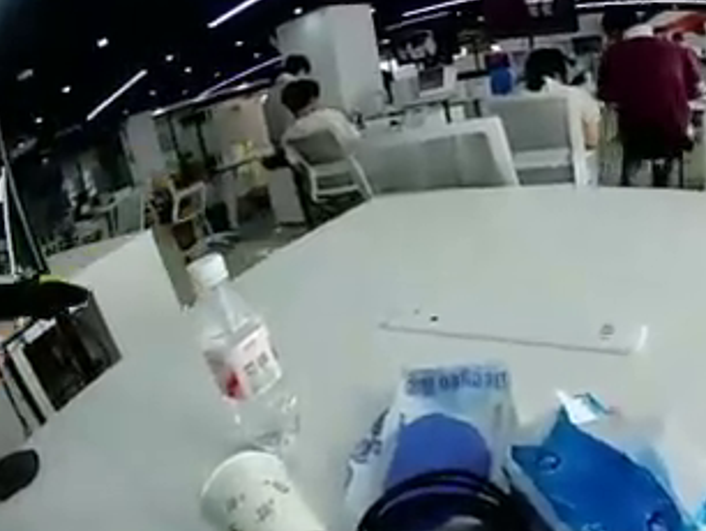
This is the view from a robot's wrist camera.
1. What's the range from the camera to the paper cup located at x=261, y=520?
286 millimetres.
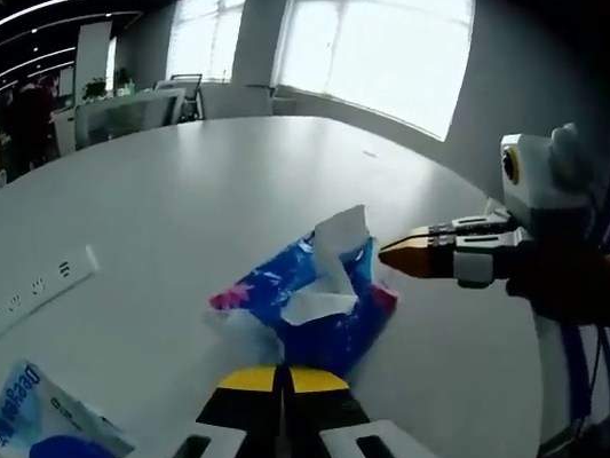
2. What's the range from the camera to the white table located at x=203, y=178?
419 millimetres.
